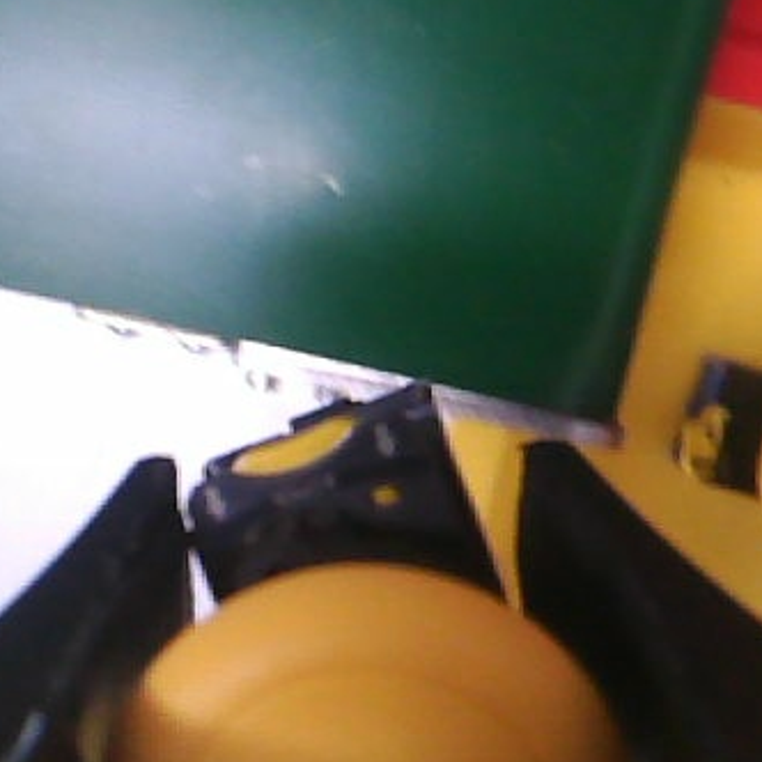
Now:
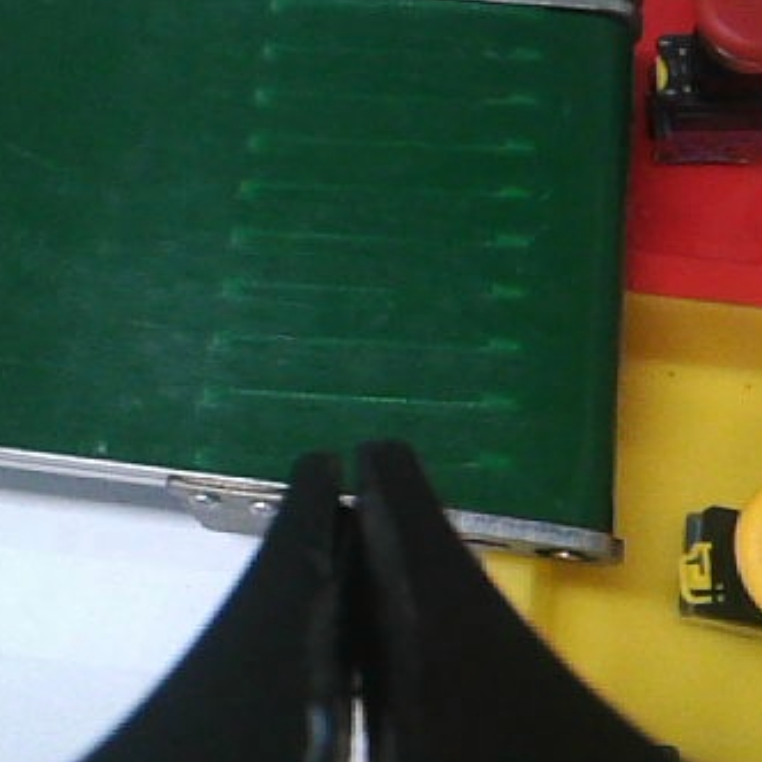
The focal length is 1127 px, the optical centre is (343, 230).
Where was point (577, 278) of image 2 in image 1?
[647, 103]
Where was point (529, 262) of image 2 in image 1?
[588, 73]
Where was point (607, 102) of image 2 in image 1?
out of view
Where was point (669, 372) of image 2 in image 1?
[729, 180]
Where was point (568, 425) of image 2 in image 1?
[595, 291]
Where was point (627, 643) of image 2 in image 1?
hidden
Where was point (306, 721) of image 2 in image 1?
on the gripper
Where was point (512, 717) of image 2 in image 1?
on the gripper
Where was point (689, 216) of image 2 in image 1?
out of view
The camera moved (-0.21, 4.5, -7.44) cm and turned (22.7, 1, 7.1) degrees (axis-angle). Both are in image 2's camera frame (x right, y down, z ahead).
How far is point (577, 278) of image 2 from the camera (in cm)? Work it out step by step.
In image 1: (647, 103)
Lens distortion: small
Corrected for the turn = (647, 103) rotated by (-22.7, -1, -7.1) degrees = (644, 520)
Parallax in y = 520 - 278 = 242 px
Pixels from centre = 520 - 230 = 290 px
Depth = (focal length · move down - pixels from centre · move ahead) / parallax = (1127 · 4.5 - 290 · (-7.44)) / 242 = (5071.5 - (-2157.6)) / 242 = 7229.1 / 242 = 29.9 cm
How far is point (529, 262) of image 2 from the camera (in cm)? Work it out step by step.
In image 1: (588, 73)
Lens distortion: small
Corrected for the turn = (588, 73) rotated by (-22.7, -1, -7.1) degrees = (578, 497)
Parallax in y = 497 - 262 = 235 px
Pixels from centre = 497 - 230 = 267 px
Depth = (focal length · move down - pixels from centre · move ahead) / parallax = (1127 · 4.5 - 267 · (-7.44)) / 235 = (5071.5 - (-1986.48)) / 235 = 7057.98 / 235 = 30.0 cm
